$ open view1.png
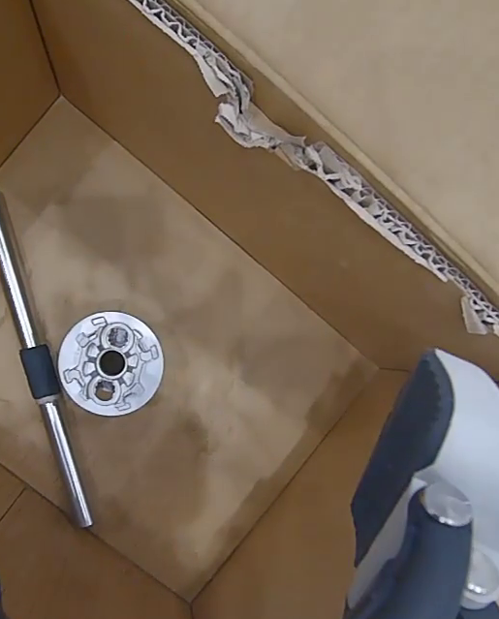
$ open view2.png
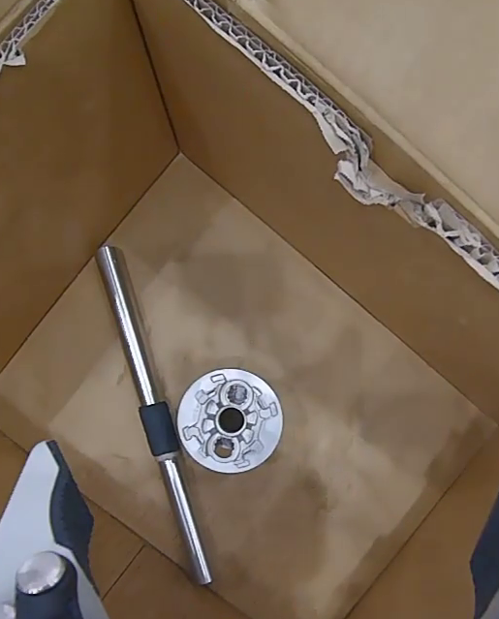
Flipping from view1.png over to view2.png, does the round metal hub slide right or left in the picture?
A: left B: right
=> B
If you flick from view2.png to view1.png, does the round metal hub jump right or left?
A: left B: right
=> A
